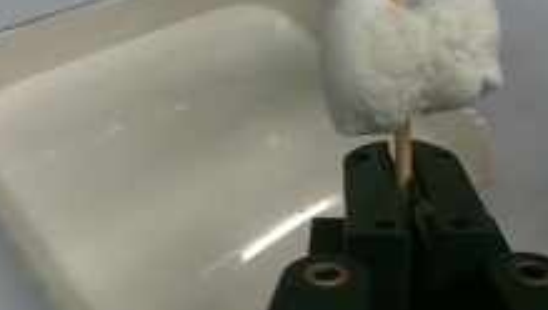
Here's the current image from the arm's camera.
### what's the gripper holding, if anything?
a thin wooden stick with a white, marshmallow-like lump on it

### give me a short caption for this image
A black gripper holds a thin wooden stick with a lumpy white piece on it beside a shallow, pale tray.

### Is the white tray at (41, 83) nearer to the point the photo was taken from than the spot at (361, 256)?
No.

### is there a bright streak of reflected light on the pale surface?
Yes, there's a bright streak of glare on it.

